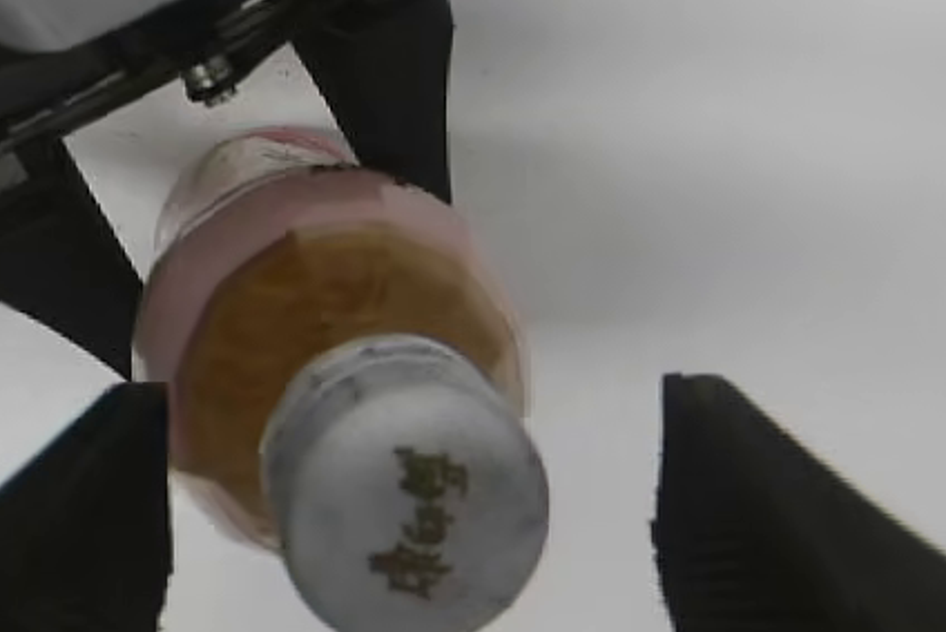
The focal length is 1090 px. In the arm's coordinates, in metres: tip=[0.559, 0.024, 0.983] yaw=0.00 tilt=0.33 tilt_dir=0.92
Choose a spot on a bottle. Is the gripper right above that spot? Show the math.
Bottle: pixel (326, 329)
Spot straight below the gripper: (423, 463)
Gap right in the image ≈ -0.006 m
Gap up in the image ≈ 0.008 m
Image right, in the arm's axes = (cos(yaw), sin(yaw)) = (cos(0.00), sin(0.00)) = (1.000, 0.000)
Image up, in the arm's axes = (-sin(yaw), cos(yaw)) = (0.000, 1.000)
Move = gap right × image right + gap up × image up = -0.006 × (1.000, 0.000) + 0.008 × (0.000, 1.000) = (-0.006, 0.008) m
Target = tip + move = (0.559, 0.024) + (-0.006, 0.008) = (0.553, 0.032) m
Distance to move = √((-0.006)² + 0.008²) = 0.010 m
Lined up (within 0.02 m)? 0.010 < 0.02, so yes
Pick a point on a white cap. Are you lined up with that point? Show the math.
White cap: pixel (407, 481)
Spot straight below the gripper: (423, 463)
Gap right in the image ≈ -0.003 m
Gap up in the image ≈ 0.001 m
Image right, in the arm's axes = (cos(yaw), sin(yaw)) = (cos(0.00), sin(0.00)) = (1.000, 0.000)
Image up, in the arm's axes = (-sin(yaw), cos(yaw)) = (0.000, 1.000)
Move = gap right × image right + gap up × image up = -0.003 × (1.000, 0.000) + 0.001 × (0.000, 1.000) = (-0.003, 0.001) m
Target = tip + move = (0.559, 0.024) + (-0.003, 0.001) = (0.556, 0.025) m
Distance to move = √((-0.003)² + 0.001²) = 0.003 m
Lined up (within 0.02 m)? 0.003 < 0.02, so yes
